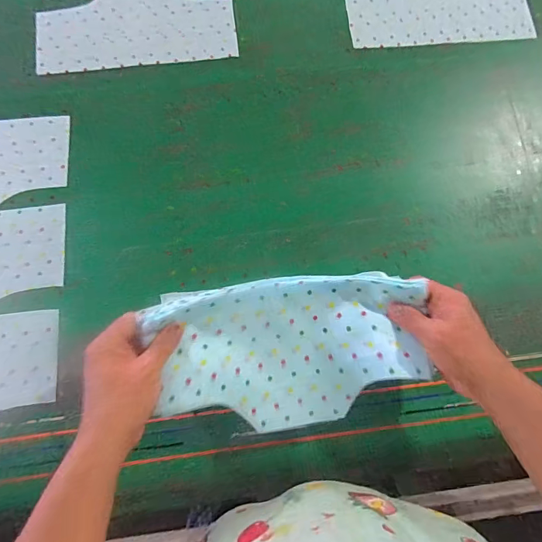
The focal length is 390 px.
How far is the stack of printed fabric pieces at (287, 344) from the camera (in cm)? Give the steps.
Edge pixels: (139, 338), (428, 297)
Real span ≈ 33.1 cm
Span in pixels = sqrt((428 - 139)^2 + (338 - 297)^2) = 292 px
Depth = focal length * real span / span in pixels = 390 * 33.1 / 292 = 44.2 cm
